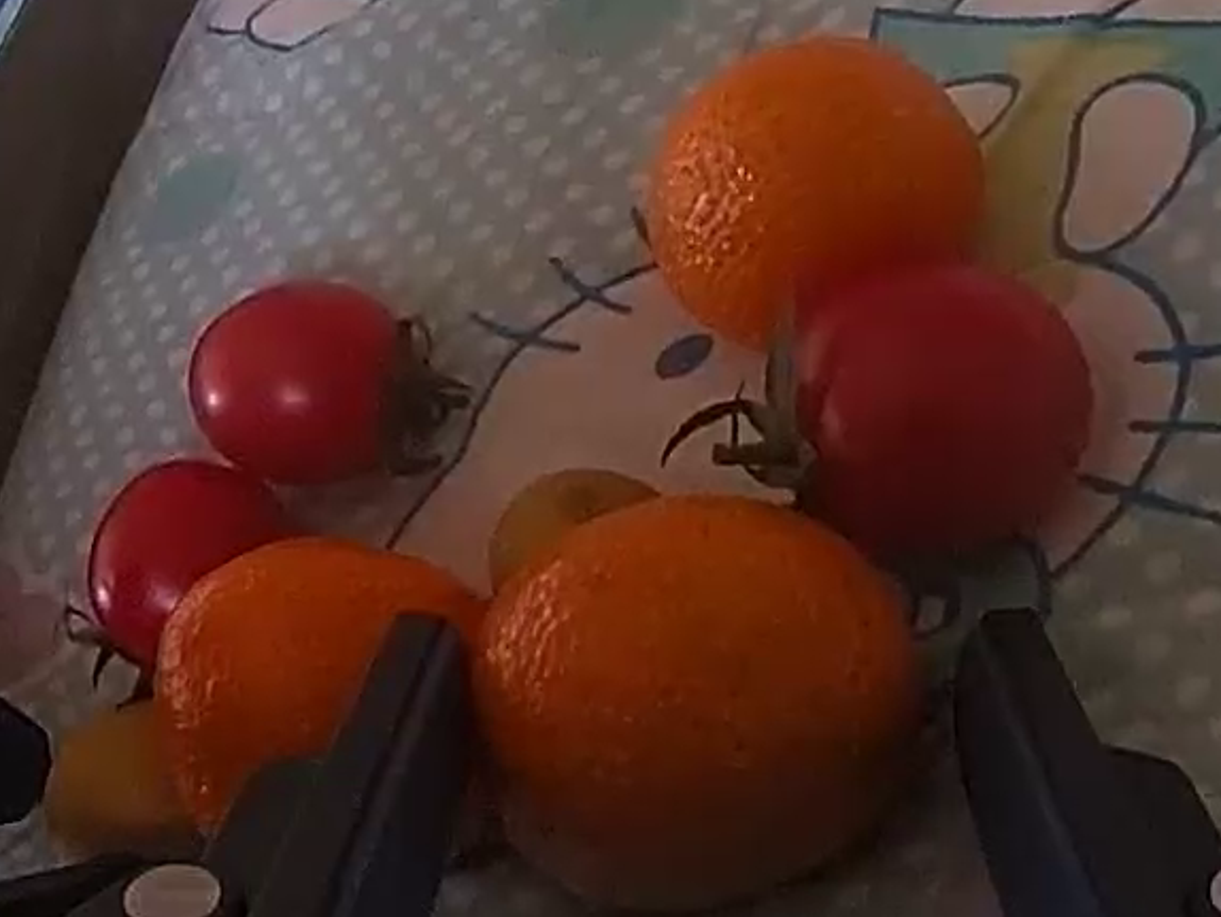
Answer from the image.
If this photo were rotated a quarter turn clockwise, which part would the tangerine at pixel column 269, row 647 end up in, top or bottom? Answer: top
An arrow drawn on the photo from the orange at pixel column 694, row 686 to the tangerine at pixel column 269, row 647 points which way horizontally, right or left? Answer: left
